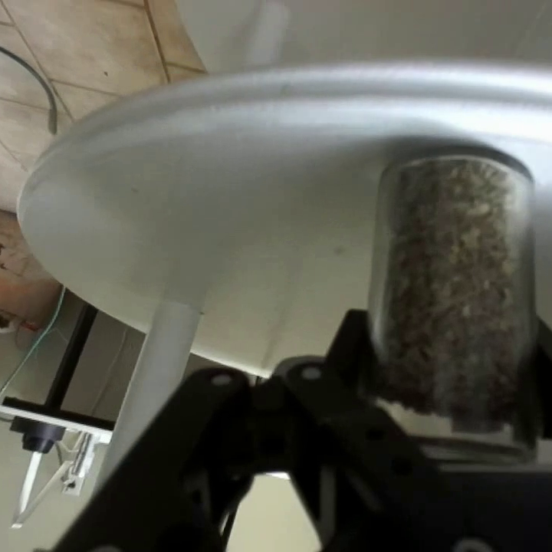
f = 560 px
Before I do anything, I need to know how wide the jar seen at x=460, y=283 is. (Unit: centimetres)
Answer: 4.2 centimetres
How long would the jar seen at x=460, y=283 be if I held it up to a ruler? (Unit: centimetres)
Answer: 7.3 centimetres
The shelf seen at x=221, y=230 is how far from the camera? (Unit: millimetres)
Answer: 236 millimetres
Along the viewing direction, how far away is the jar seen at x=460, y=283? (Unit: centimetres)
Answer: 13.7 centimetres
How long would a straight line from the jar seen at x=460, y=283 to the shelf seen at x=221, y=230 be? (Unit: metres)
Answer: 0.128 metres
